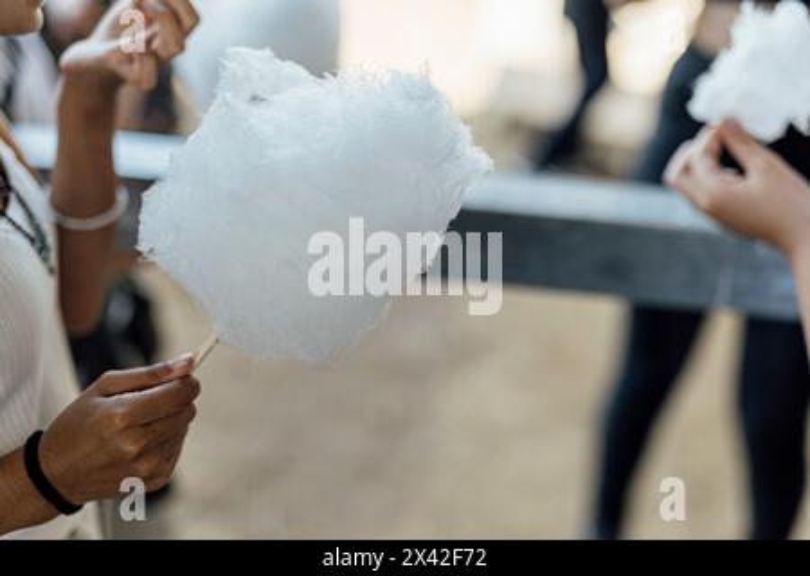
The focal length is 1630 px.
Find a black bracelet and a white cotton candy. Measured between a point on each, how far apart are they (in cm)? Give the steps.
Black bracelet: at (44, 479), depth: about 128.1 cm
White cotton candy: at (301, 193), depth: about 123.6 cm
Offset across the image: about 30.2 cm
Depth offset = 128.1 - 123.6 = 4.5 cm
Straight-line distance = sqrt(offset across the image^2 + depth offset^2) = sqrt(30.2^2 + 4.5^2) = 30.5 cm
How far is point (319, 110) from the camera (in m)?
1.248
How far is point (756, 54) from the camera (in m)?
1.567
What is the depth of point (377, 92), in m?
1.244
